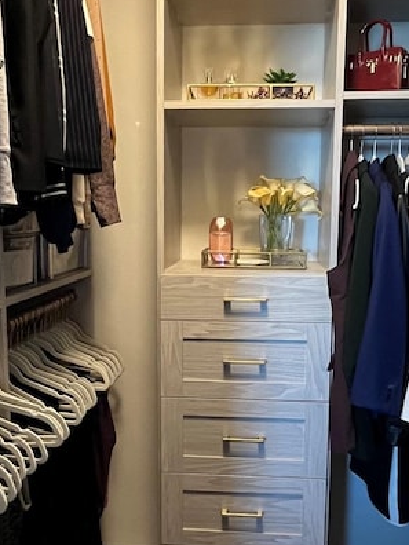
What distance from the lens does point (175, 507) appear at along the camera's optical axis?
5.60ft

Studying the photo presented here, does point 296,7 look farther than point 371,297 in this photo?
Yes

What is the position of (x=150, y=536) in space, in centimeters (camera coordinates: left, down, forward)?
(19, 96, 214)

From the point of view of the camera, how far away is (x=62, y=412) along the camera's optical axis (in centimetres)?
141

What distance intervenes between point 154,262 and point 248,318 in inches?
21.2

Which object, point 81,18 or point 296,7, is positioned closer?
point 81,18

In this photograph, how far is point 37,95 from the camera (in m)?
1.09

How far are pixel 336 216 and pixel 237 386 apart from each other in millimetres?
538

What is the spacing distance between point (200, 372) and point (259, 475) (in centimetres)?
34

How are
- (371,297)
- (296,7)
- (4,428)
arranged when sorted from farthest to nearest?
(296,7), (371,297), (4,428)

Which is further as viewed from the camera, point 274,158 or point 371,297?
point 274,158

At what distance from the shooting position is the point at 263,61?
197 cm

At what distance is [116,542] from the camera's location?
2.16 meters

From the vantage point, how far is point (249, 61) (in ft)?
6.47

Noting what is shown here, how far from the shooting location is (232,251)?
184 centimetres

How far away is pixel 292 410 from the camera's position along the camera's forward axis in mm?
1651

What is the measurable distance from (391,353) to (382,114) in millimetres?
794

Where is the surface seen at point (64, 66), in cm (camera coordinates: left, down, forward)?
(28, -40, 120)

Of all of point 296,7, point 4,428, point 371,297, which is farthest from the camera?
point 296,7

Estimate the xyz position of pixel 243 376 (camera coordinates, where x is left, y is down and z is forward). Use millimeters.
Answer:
(-108, 292, 1659)

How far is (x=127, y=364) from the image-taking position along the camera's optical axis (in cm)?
211

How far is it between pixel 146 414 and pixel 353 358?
2.91ft

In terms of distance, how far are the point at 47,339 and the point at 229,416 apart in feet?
1.86
